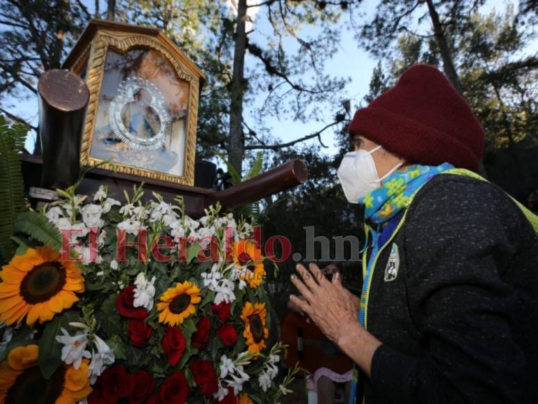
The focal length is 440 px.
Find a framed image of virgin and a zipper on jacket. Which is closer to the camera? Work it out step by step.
Framed image of virgin: at (139, 102), depth ≈ 104.5 cm
Zipper on jacket: at (372, 274), depth ≈ 78.7 cm
Depths: 78.7 < 104.5
Answer: zipper on jacket
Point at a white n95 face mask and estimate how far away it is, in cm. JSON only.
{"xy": [360, 174], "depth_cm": 86.4}
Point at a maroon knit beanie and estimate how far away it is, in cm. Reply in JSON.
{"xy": [423, 120], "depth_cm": 77.1}
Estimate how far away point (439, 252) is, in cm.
60.5
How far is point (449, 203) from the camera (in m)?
0.637
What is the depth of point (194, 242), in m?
0.846
